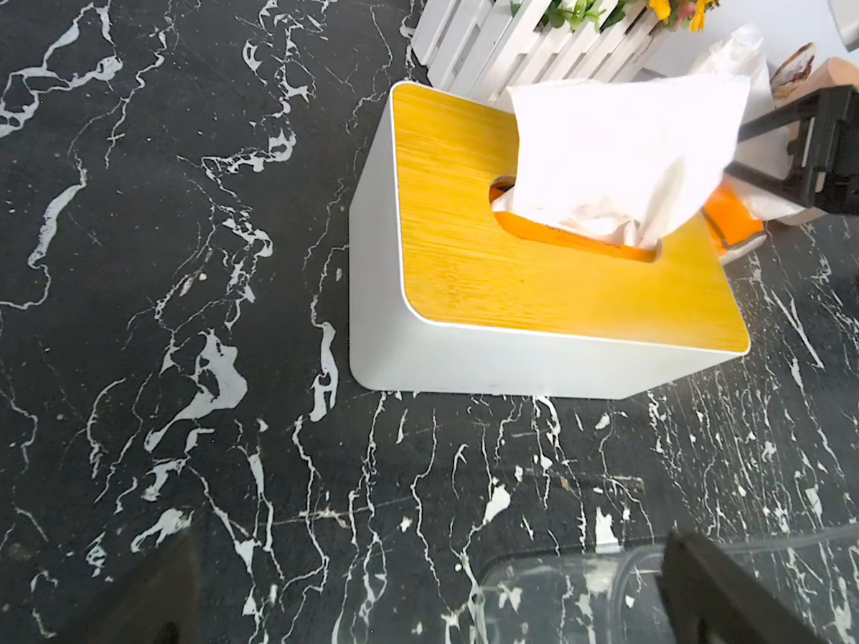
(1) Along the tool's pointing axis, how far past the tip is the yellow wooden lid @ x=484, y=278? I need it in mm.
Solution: Approximately 125 mm
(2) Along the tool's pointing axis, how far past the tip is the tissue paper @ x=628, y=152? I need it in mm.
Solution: Approximately 168 mm
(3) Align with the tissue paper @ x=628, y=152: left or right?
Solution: Right
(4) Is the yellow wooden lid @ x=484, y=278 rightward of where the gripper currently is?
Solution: Yes
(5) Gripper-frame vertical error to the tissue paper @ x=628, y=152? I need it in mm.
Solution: 37 mm up
